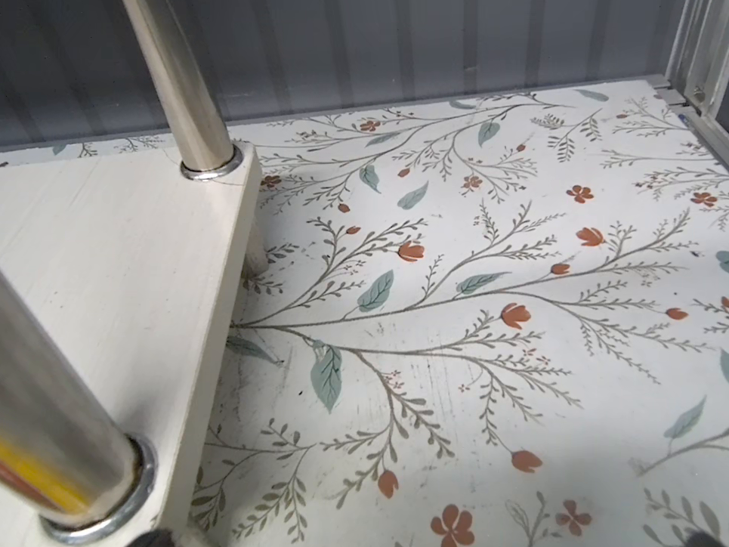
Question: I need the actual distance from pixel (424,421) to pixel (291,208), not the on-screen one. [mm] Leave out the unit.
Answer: 175

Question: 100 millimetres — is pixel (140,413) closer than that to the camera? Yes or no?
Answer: No

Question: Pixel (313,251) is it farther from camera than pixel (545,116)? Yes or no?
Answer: No

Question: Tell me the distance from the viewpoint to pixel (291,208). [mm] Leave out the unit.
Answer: 346

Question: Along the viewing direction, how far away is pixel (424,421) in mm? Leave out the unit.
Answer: 223

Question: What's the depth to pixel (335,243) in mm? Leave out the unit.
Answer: 315

